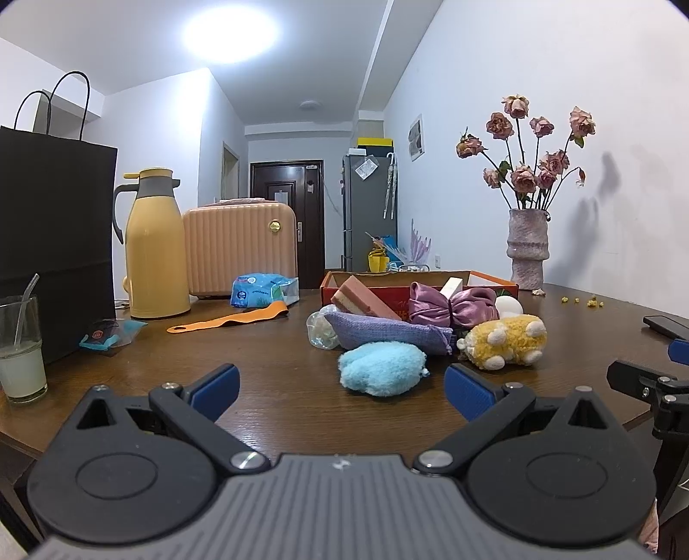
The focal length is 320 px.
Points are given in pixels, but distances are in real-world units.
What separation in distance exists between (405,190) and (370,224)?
0.568 m

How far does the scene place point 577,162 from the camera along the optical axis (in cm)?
78.8

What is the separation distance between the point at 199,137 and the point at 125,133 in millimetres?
918

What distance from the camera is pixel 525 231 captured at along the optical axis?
819 mm

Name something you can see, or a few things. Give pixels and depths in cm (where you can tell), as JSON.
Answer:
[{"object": "purple satin bow", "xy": [452, 303], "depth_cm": 38.2}, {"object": "lilac cloth pouch", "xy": [387, 331], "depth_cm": 33.8}, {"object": "yellow jug", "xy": [153, 245], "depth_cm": 56.1}, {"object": "red cardboard box", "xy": [486, 280]}, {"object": "blue fluffy toy", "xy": [381, 368], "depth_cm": 28.5}, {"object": "orange strap", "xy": [228, 321], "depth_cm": 55.3}]

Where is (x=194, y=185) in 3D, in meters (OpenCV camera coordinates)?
(-1.403, -0.962, 2.699)

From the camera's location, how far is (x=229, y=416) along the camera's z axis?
252 mm

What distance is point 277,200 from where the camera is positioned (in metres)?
4.948

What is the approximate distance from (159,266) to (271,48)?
2.888 meters

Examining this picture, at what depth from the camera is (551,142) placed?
2.953 ft

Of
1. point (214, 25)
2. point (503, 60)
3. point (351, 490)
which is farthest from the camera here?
point (214, 25)

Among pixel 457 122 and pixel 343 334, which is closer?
pixel 343 334

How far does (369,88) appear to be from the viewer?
3102 mm

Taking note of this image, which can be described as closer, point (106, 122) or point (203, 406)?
point (203, 406)

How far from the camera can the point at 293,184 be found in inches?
194.38

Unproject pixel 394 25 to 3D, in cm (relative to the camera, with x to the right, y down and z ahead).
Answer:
(39.6, -204.0, 186.3)

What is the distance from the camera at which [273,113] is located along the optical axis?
13.423 ft

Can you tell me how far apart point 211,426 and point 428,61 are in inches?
105.59
